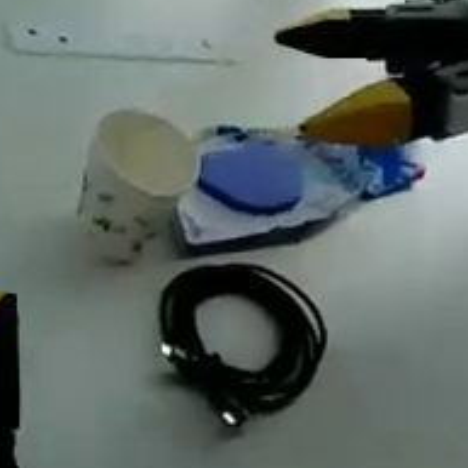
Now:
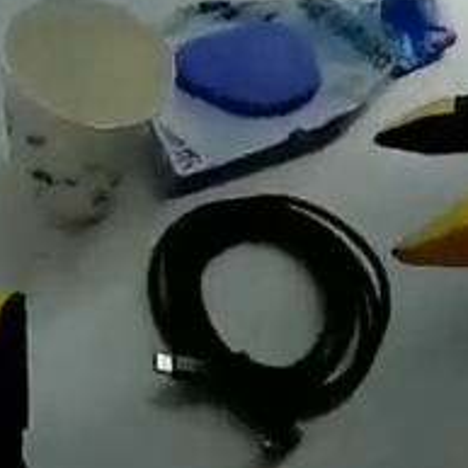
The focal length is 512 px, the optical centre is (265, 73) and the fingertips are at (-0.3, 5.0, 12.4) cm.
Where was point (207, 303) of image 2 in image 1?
[199, 327]
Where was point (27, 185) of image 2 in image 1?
[86, 231]
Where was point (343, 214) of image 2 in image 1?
[300, 285]
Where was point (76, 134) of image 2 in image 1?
[133, 197]
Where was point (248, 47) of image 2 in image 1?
[250, 162]
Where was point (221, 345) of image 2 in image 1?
[205, 352]
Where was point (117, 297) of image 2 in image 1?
[137, 316]
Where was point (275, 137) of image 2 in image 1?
[260, 229]
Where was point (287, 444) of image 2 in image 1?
[240, 425]
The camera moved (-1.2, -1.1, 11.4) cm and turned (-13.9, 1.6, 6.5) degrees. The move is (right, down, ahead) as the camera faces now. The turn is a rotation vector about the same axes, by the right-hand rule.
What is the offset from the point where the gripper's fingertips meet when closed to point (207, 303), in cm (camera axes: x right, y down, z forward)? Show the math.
Match in image 1: (199, 327)
Lens distortion: too large to triangulate
Depth by eye: about 20.4 cm
Right of the camera: about -2.5 cm
Down from the camera: about 9.9 cm
Offset = (right, down, depth) - fingertips = (-2.5, 9.9, 20.4) - (-0.3, 5.0, 12.4) = (-2.2, 4.9, 8.0) cm
Is that point where the fingertips would close? no
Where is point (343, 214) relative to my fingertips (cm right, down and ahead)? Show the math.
Match in image 1: (300, 285)
Lens distortion: too large to triangulate
Depth by eye: about 27.4 cm
Right of the camera: about 4.3 cm
Down from the camera: about 7.8 cm
Offset = (right, down, depth) - fingertips = (4.3, 7.8, 27.4) - (-0.3, 5.0, 12.4) = (4.6, 2.8, 15.0) cm
Is that point where the fingertips would close? no
